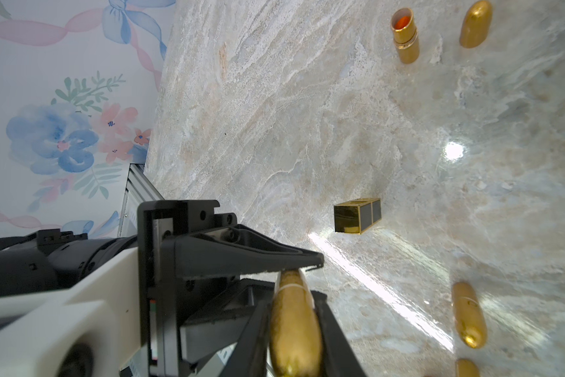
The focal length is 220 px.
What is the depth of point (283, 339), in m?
0.069
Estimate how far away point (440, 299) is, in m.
0.213
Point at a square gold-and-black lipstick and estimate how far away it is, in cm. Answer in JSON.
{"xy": [356, 216], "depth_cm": 18.0}
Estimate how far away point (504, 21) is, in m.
0.181
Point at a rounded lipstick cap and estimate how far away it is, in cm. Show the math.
Position in the image: (293, 318)
Opposite edges: (269, 327), (319, 326)
Size in the image = sqrt((319 - 269)^2 + (327 - 326)^2) = 50 px
Actual size ≈ 1.7 cm
Depth = focal length * actual size / size in the image = 220 * 1.7 / 50 = 7.5 cm
